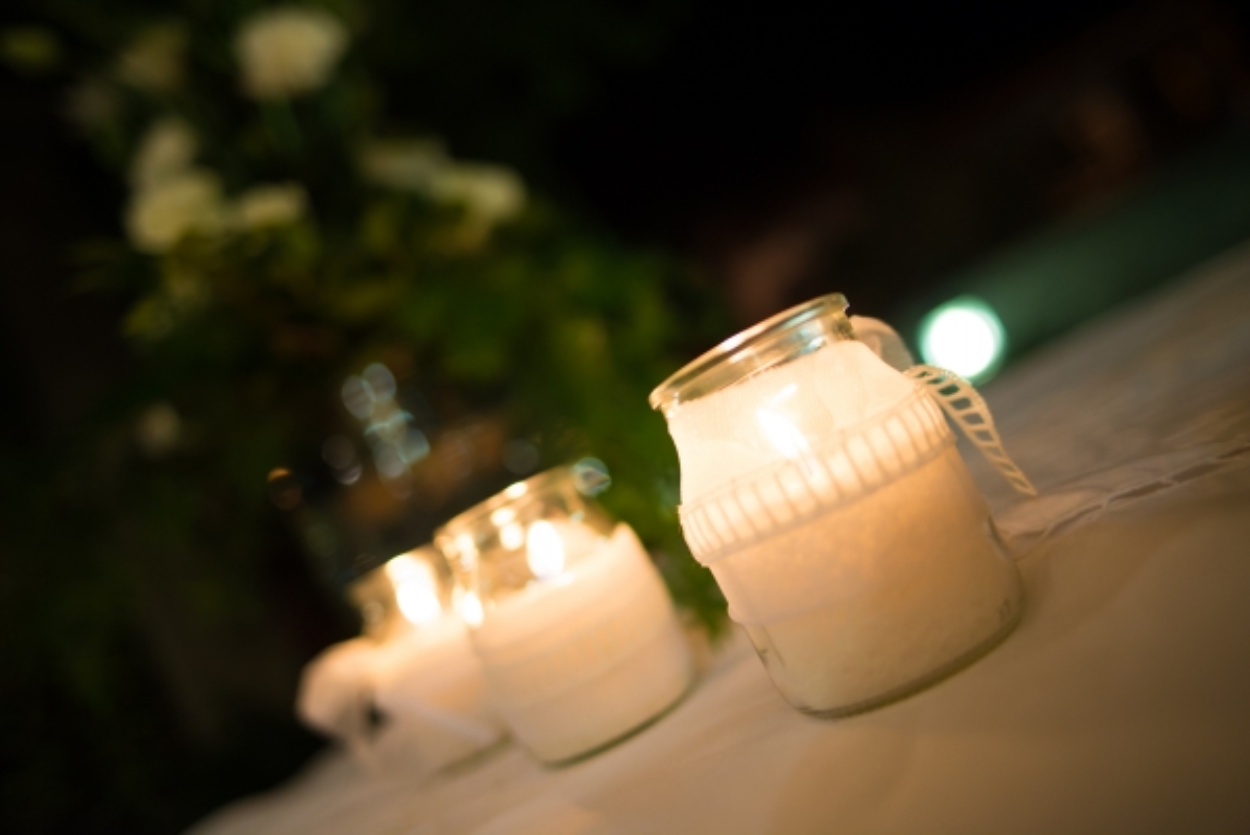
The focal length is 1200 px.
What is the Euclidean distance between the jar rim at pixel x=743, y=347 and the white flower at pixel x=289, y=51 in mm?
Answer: 370
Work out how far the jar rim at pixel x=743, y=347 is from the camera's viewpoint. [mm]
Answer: 287
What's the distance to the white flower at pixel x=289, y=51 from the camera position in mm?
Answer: 566
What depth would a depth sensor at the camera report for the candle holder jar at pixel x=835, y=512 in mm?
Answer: 276
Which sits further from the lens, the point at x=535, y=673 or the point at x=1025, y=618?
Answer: point at x=535, y=673
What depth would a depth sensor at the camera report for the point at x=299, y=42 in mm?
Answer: 563
